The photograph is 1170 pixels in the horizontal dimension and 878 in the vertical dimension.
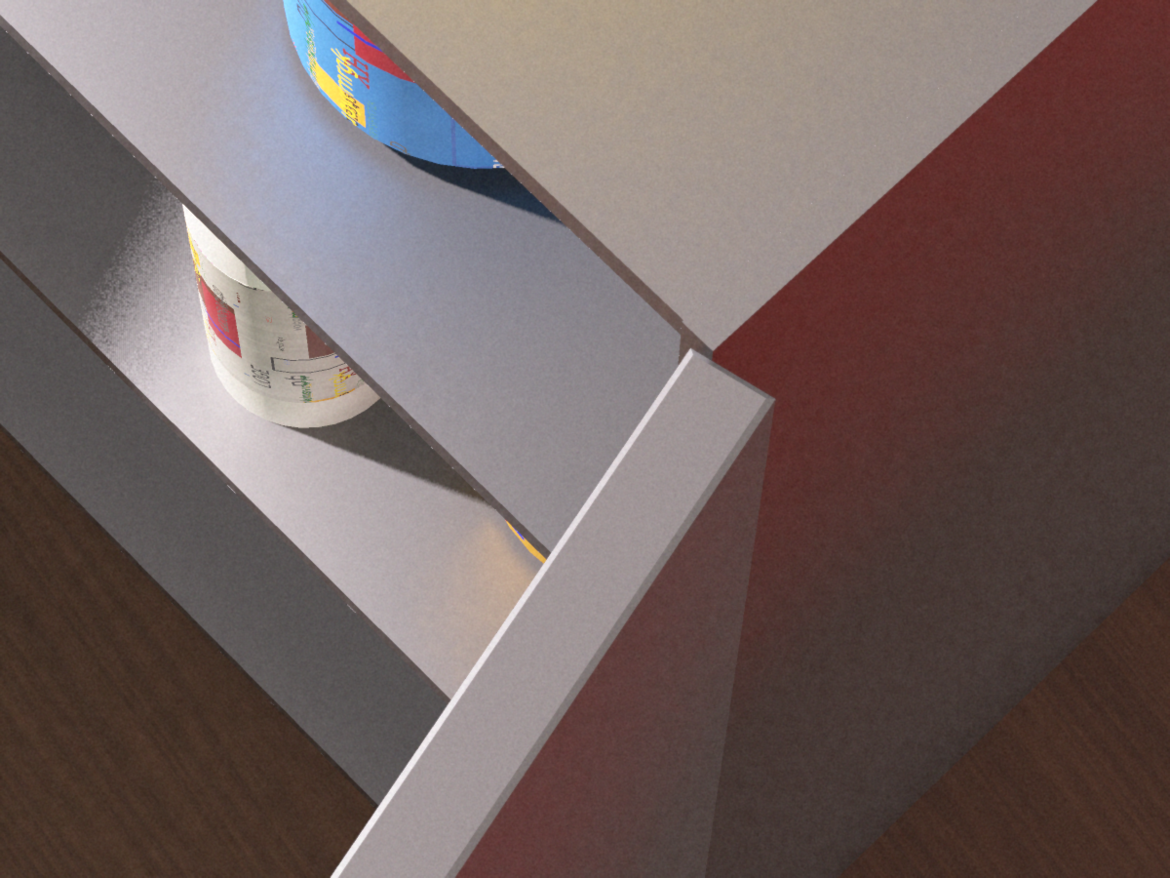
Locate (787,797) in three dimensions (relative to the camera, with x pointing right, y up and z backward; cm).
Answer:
(4.3, -7.5, -94.0)

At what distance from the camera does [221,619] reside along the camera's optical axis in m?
1.09

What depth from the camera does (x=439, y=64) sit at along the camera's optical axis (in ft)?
2.10

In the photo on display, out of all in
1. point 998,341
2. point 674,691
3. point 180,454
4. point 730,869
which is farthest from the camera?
point 180,454

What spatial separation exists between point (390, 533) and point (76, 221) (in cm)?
9.8

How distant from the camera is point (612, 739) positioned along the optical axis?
65.9cm

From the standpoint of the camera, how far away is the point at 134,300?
0.96m

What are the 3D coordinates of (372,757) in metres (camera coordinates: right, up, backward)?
(-0.051, -0.077, -1.080)

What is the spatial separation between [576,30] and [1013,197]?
0.291 ft

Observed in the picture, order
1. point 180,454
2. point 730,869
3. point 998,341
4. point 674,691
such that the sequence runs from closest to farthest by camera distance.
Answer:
point 674,691 → point 998,341 → point 730,869 → point 180,454

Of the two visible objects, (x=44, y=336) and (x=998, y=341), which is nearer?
(x=998, y=341)

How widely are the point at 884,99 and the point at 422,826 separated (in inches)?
4.94

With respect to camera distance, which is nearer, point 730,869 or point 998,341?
point 998,341

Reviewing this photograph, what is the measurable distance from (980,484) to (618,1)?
227 millimetres

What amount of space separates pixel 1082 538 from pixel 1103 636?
0.12 metres

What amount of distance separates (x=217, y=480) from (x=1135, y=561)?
0.741 ft

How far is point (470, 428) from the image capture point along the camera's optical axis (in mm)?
783

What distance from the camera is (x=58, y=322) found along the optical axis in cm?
111.8

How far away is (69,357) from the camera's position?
1115mm

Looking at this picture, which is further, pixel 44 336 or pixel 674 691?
pixel 44 336

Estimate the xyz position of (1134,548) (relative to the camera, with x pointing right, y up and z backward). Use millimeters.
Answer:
(129, -26, -1053)

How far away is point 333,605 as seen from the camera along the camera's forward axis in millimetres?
1093

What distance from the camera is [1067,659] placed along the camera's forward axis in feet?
3.60
